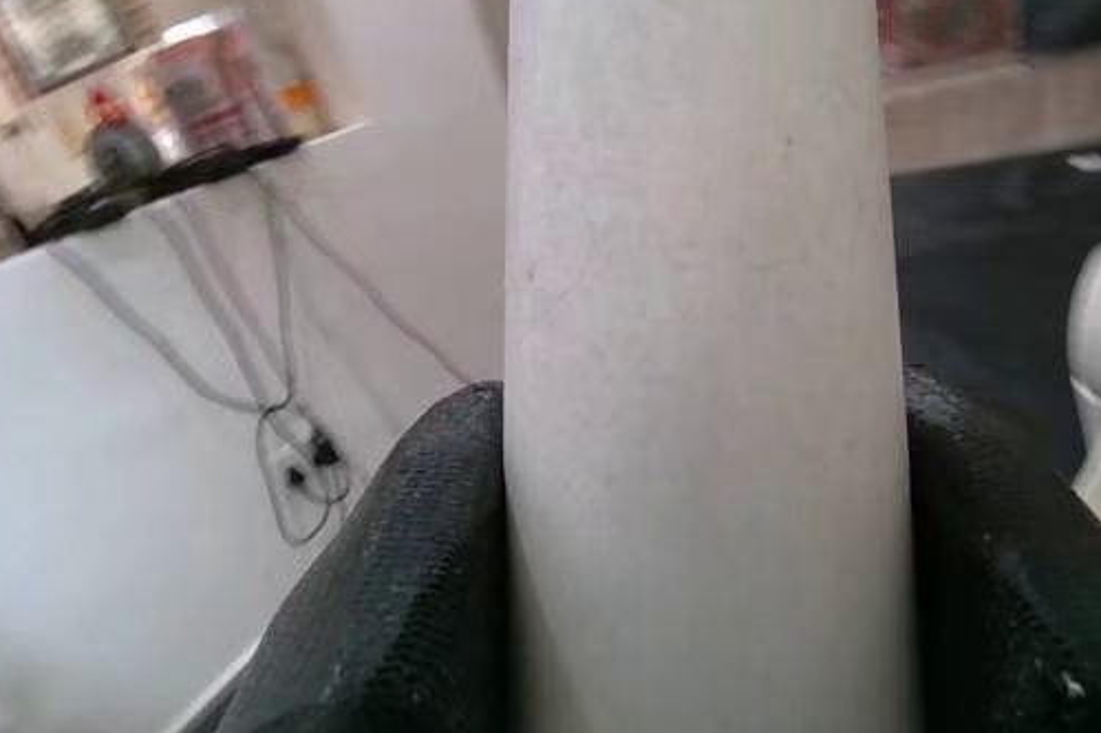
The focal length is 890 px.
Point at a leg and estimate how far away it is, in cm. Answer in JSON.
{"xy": [702, 330], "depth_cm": 6.7}
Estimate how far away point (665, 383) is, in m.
0.067
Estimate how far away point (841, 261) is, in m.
0.070
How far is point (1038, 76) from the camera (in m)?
0.934
